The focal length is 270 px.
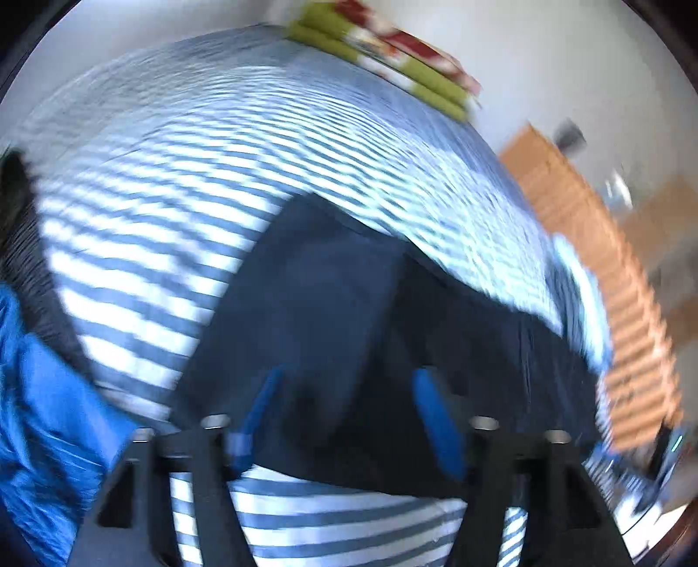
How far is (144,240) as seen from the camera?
16.1cm

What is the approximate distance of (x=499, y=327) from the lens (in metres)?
0.304

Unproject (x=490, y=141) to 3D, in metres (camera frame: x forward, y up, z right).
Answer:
(1.421, 1.055, 0.974)

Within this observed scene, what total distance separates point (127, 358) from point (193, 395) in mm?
52

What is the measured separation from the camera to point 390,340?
22.0 cm

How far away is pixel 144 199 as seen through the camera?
0.569ft

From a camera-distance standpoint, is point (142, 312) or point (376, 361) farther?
point (376, 361)

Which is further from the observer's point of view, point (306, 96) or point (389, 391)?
point (306, 96)

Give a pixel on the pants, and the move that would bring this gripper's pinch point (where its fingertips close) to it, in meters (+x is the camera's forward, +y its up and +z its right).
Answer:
(314, 305), offset (0.074, 0.027, -0.025)

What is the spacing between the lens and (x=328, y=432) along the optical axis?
0.537 feet

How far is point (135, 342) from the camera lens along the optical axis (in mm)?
131

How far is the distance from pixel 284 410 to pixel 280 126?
34.6 cm

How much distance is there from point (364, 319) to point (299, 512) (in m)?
0.157

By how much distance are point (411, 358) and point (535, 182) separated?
1203 mm

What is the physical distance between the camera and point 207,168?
8.69 inches

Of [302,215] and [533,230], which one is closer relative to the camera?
[302,215]

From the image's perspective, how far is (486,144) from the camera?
116.9 cm

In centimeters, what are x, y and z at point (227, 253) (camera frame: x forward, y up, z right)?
(19.4, 3.3, -9.5)
